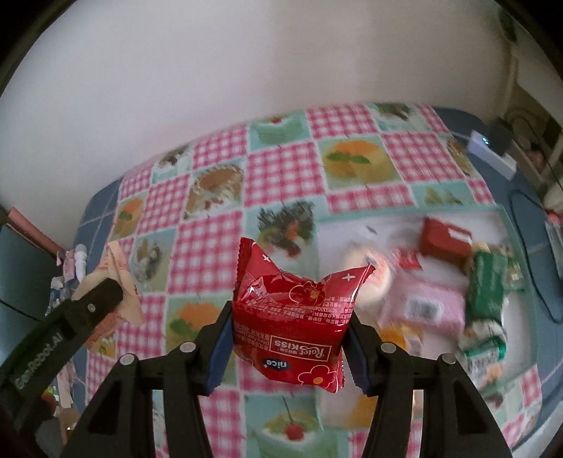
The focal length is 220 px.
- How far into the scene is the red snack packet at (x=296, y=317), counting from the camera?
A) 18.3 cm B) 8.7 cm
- B
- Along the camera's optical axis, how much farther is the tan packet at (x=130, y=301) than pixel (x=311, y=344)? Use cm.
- 2.9 cm
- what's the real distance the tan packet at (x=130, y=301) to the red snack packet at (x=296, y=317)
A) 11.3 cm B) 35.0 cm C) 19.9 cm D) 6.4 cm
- A
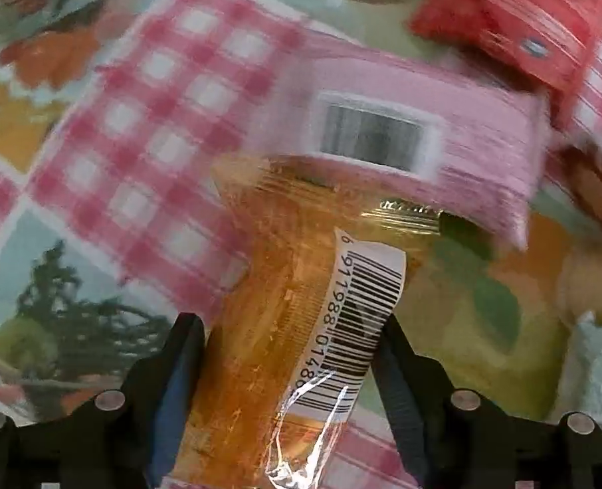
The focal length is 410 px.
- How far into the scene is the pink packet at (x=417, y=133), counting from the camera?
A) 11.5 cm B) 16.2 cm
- A
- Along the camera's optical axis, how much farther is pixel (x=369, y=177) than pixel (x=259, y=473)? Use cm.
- 2.3 cm
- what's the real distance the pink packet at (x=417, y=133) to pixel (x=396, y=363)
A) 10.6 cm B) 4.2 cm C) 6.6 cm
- C
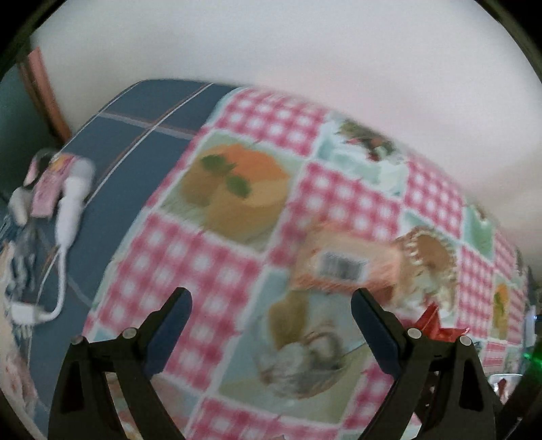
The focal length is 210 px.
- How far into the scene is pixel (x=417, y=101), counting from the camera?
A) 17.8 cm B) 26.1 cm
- A
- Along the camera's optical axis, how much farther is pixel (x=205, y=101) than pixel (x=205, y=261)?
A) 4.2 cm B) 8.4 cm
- B
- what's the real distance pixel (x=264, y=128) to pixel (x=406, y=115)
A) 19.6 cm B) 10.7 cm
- A
